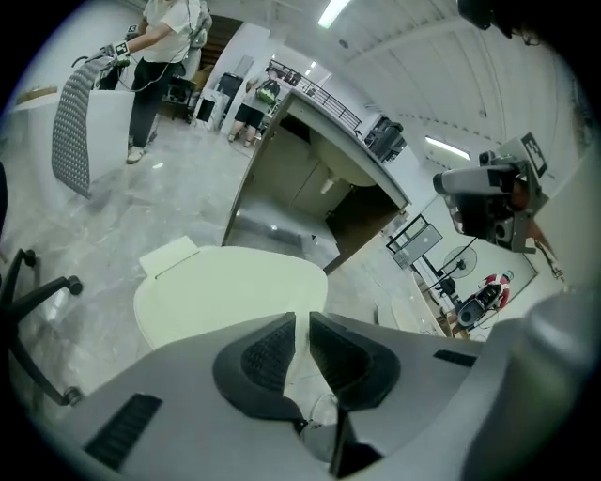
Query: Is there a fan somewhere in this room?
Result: Yes, there is a round fan on the right side of the view.
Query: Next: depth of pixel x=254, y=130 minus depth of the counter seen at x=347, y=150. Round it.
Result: Something like 184 centimeters.
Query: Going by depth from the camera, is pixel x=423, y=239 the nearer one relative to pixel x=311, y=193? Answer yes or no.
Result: No
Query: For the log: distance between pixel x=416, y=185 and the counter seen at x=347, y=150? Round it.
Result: About 499 centimeters apart.
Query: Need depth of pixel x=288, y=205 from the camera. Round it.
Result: About 105 centimeters from the camera.
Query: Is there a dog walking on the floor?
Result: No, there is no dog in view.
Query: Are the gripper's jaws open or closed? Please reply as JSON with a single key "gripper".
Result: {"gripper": "open"}
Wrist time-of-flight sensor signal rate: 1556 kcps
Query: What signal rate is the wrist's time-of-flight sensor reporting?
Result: 1556 kcps
